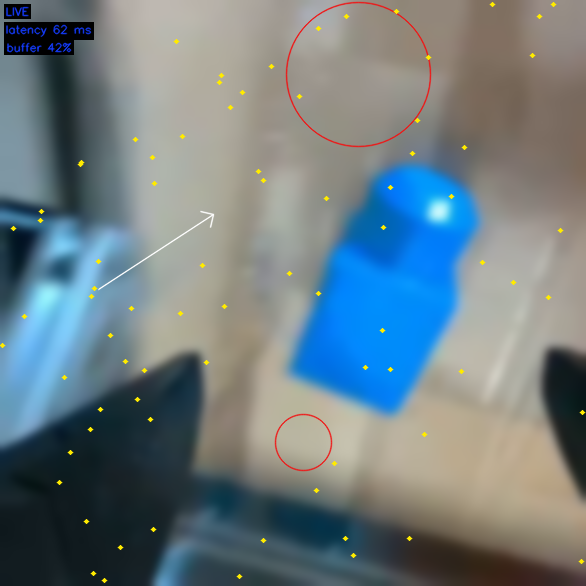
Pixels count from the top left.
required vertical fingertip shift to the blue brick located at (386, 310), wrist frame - up by 6 millimetres
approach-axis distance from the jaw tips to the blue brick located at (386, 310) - 22 millimetres
